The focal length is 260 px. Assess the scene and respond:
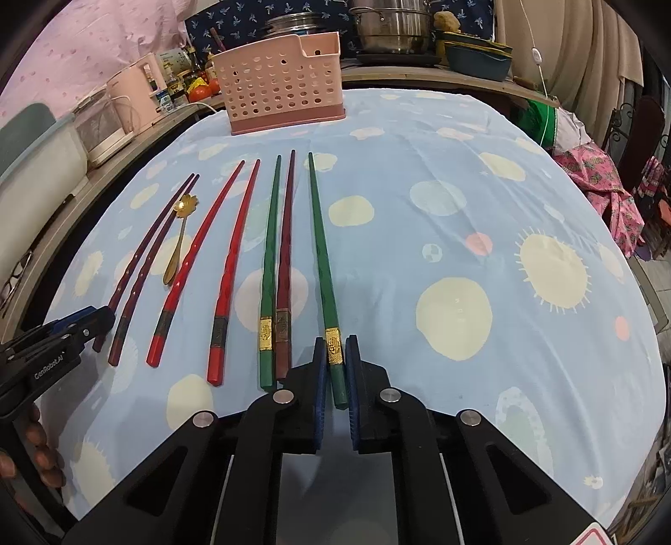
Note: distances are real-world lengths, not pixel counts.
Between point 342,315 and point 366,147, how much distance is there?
19.5 centimetres

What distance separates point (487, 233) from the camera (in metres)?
0.157

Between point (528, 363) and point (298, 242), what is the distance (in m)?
0.159

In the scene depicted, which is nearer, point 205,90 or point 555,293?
point 555,293

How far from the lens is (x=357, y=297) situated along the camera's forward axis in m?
0.142

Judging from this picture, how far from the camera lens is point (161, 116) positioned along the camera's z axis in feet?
1.791

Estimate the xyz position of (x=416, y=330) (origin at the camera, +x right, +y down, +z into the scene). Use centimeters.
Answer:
(4.0, 2.4, 12.6)

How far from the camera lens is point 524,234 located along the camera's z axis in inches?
6.03

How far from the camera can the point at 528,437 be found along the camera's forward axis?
8.1 centimetres

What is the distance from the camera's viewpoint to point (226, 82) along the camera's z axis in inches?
10.77

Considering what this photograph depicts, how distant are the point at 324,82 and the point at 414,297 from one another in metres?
0.327

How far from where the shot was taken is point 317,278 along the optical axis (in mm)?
152

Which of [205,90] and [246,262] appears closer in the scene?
[246,262]

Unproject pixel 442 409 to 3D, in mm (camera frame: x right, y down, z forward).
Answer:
(47, 58, 100)

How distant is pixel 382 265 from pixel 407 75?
2.077 ft

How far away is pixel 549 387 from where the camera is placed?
0.093 m

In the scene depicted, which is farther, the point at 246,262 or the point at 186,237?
the point at 186,237

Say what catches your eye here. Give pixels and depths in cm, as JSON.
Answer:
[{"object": "green chopstick", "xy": [321, 260], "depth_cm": 15.9}]
